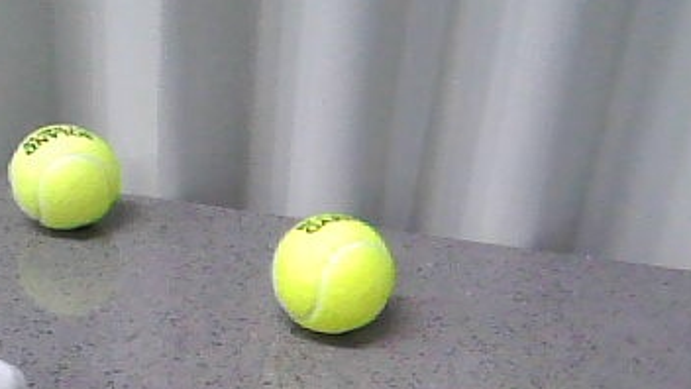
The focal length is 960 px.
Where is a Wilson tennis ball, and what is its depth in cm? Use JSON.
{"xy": [61, 173], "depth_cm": 59.9}
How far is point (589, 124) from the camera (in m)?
0.644
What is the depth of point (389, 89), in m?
0.648
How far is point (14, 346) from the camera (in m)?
0.514
